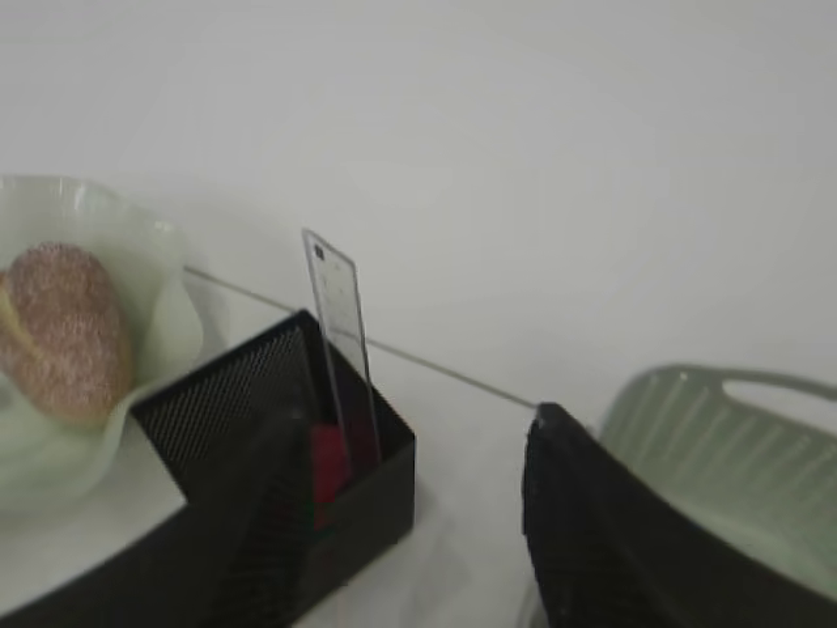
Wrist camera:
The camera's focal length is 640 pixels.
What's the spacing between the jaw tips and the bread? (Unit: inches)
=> roughly 9.5 inches
